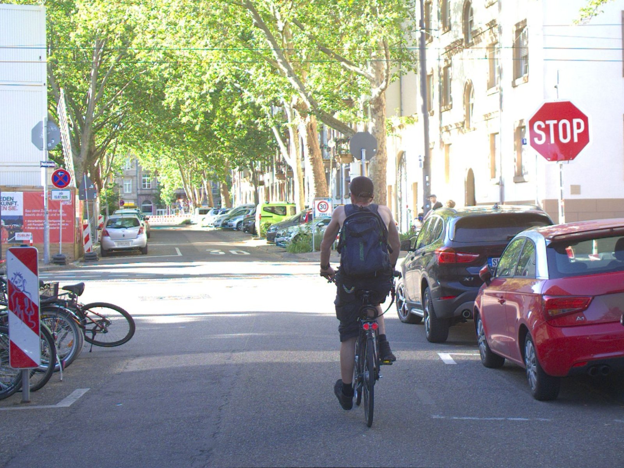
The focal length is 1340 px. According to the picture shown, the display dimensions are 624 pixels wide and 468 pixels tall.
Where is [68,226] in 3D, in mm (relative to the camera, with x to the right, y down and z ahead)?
(-8254, -264, 45310)

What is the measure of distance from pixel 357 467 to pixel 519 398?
3.55 m

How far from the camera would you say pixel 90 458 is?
8427 mm

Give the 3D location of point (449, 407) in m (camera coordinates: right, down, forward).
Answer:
(1.10, 1.38, 10.67)

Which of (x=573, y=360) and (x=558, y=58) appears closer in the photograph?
(x=573, y=360)

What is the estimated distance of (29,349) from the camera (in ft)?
36.6

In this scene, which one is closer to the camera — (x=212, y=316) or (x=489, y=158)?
(x=212, y=316)

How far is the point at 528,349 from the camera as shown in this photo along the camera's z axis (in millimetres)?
11526

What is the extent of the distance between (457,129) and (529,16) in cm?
1102

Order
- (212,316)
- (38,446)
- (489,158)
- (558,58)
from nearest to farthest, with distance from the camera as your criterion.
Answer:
(38,446) → (212,316) → (558,58) → (489,158)

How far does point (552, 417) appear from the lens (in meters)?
10.3

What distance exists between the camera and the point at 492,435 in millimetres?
9245

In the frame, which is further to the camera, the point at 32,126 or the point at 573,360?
the point at 32,126

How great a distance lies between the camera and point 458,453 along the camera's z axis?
8608 mm

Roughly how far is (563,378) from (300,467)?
11.1 ft

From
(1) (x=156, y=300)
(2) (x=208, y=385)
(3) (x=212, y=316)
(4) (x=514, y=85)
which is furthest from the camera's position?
(4) (x=514, y=85)

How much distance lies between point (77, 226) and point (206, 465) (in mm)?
38094

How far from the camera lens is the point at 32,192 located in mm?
45122

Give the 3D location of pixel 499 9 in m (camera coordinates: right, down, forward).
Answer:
(6.71, -7.97, 47.72)

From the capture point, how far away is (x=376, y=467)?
8.07 m

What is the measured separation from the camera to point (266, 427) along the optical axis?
30.9ft

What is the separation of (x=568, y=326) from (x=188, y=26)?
115 ft

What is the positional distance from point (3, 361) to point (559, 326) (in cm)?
470
